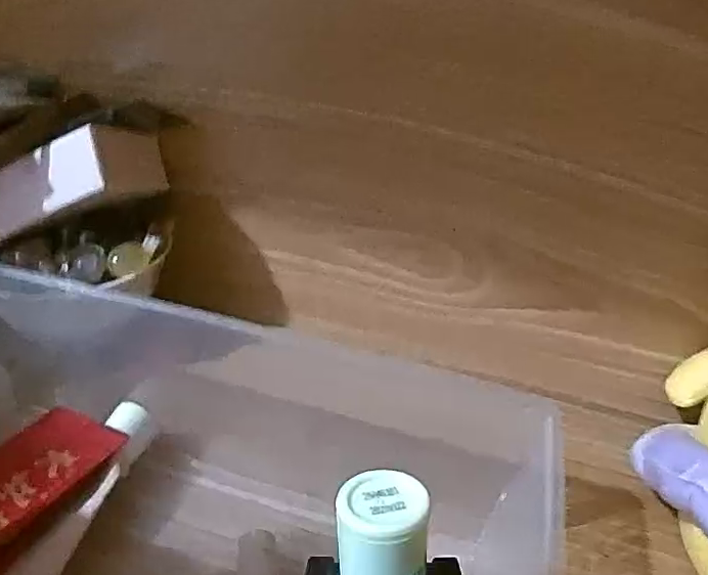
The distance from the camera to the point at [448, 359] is 35 cm.
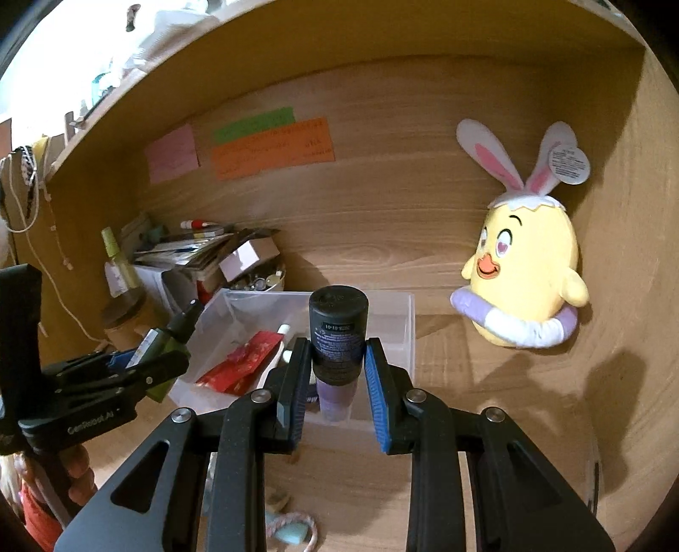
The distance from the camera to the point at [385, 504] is 16 cm.
